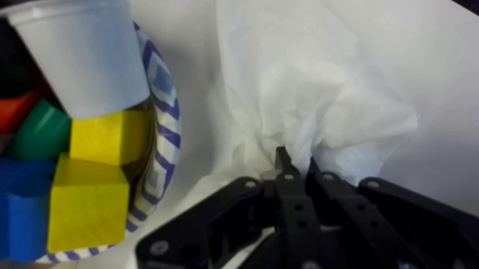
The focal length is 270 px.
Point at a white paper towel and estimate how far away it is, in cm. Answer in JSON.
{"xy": [313, 97], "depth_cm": 14.6}
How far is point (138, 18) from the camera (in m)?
0.17
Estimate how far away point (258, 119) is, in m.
0.16
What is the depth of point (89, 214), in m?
0.12
